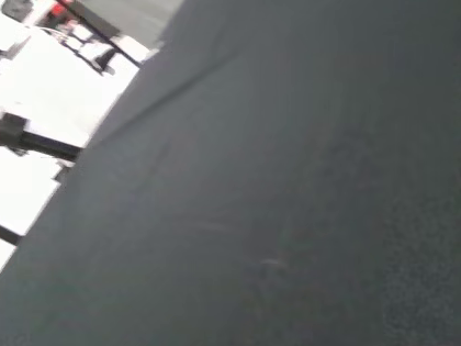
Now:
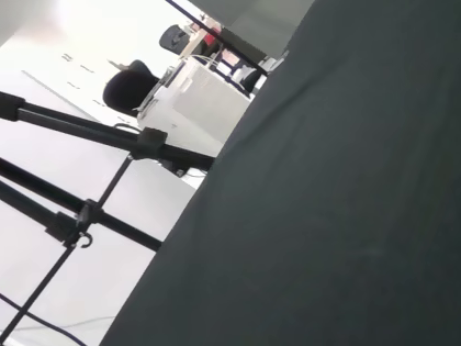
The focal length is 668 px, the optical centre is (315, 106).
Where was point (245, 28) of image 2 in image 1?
[102, 4]
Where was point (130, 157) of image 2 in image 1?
out of view
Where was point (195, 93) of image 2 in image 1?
[45, 69]
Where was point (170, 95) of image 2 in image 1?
[15, 69]
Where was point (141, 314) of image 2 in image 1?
[4, 314]
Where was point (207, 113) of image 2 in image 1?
[57, 91]
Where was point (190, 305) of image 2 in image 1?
[66, 307]
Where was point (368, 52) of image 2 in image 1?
[254, 59]
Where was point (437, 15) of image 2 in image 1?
[325, 34]
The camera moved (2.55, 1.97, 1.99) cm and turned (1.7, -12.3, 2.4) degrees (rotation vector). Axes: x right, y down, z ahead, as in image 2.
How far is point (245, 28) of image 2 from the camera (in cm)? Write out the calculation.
In image 1: (102, 4)
Lens distortion: small
Corrected for the turn = (102, 4) rotated by (-1.7, 12.3, -2.4) degrees = (249, 34)
Disparity in y = 34 - 28 = 6 px, too small to triangulate
Depth ~ 251.5 cm
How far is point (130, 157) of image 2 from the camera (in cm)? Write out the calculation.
In image 1: out of view, so can't triangulate
Depth ~ 85.8 cm
